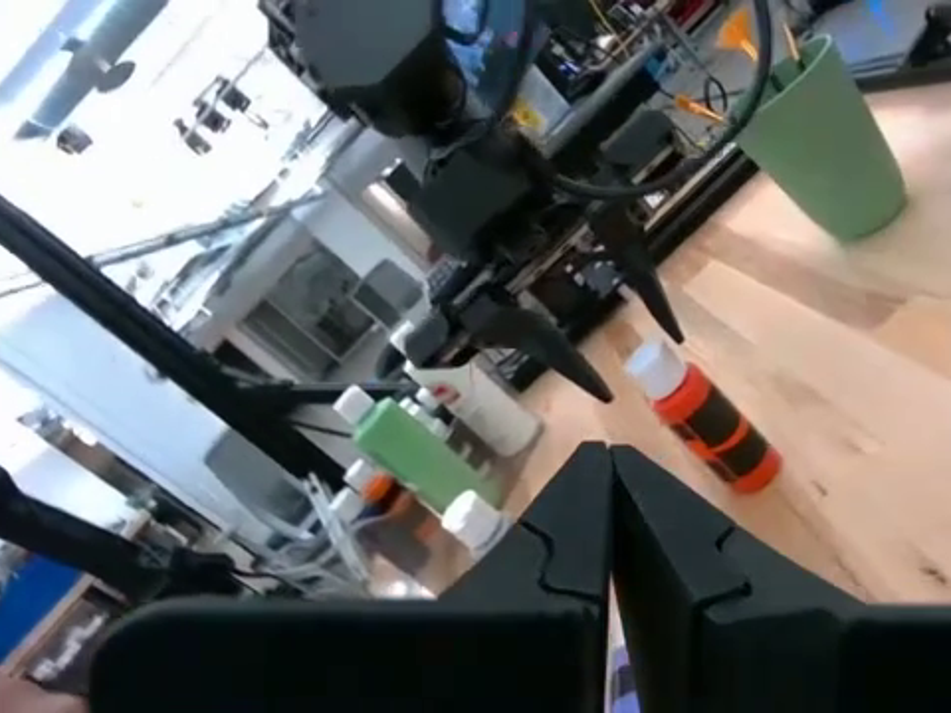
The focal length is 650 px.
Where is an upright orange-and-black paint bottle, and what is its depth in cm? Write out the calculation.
Position in the image: (704, 426)
Edge pixels: (636, 350), (768, 482)
Span in the image = √((768 − 636)² + (482 − 350)²) = 187 px
Actual span ≈ 10.3 cm
Depth = focal length × actual span / span in the image = 650 × 10.3 / 187 = 35.8 cm
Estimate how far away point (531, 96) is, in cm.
140.1
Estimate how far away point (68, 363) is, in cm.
338.3
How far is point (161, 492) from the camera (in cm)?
364.3
